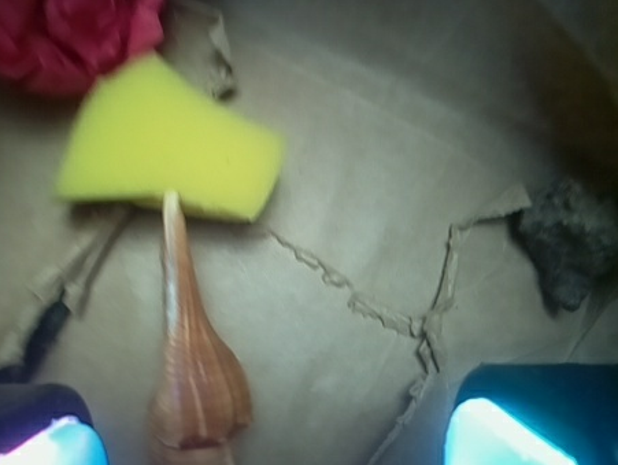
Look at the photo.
**Question:** the depth at the spot at [377, 104]? Tell me briefly.
**Answer:** Maybe 16.6 cm.

**Question:** Tell me how far into the scene the spot at [528, 118] sits, measured from the camera. Tell me briefly.
**Answer:** 16.7 cm.

**Question:** What distance is the spot at [387, 290] from the camera at? Tell me briefly.
**Answer:** Roughly 15.3 cm.

